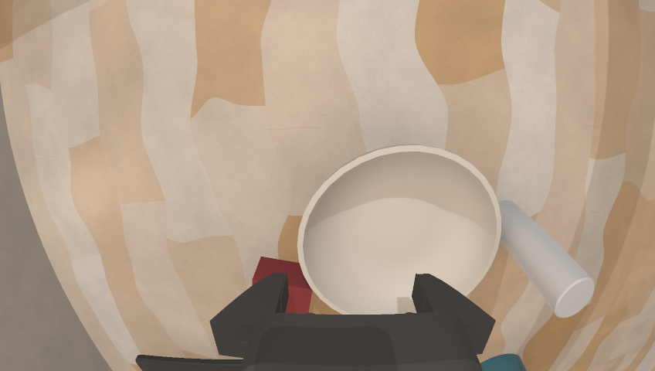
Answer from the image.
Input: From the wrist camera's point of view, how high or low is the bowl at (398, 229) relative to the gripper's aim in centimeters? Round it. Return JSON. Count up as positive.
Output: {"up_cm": 1}
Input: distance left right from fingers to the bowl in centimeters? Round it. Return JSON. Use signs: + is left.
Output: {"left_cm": -3}
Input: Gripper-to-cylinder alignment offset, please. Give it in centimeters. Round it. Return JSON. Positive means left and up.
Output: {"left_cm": -9, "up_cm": 2}
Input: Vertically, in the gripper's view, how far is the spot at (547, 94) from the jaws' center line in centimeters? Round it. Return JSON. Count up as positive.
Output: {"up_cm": 10}
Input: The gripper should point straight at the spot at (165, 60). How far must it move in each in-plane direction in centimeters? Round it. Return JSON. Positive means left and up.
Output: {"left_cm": 11, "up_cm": 11}
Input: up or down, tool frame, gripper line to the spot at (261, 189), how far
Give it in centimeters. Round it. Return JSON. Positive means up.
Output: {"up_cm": 3}
